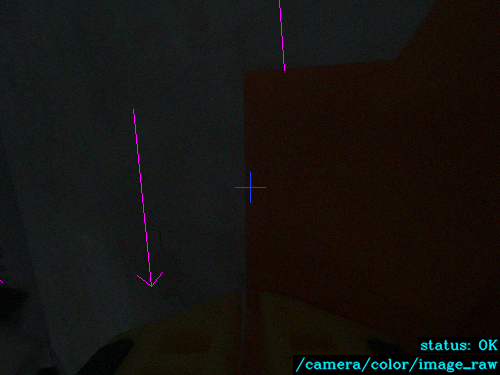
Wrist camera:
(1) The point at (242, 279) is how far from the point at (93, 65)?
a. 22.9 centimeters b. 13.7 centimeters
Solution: b. 13.7 centimeters
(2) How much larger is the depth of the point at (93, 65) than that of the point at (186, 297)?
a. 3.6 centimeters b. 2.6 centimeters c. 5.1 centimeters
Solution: b. 2.6 centimeters
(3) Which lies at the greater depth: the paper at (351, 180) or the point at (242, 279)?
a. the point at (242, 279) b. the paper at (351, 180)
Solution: a. the point at (242, 279)
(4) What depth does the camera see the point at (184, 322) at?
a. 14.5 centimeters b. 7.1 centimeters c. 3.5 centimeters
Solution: b. 7.1 centimeters
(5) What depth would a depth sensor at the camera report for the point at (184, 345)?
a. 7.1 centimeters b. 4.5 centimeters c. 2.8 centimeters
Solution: a. 7.1 centimeters
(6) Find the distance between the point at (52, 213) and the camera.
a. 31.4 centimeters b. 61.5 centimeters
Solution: a. 31.4 centimeters
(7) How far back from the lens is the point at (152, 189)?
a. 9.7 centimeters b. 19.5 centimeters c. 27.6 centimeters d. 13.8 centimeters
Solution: d. 13.8 centimeters
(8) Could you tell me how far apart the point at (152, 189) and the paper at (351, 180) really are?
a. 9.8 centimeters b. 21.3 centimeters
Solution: a. 9.8 centimeters
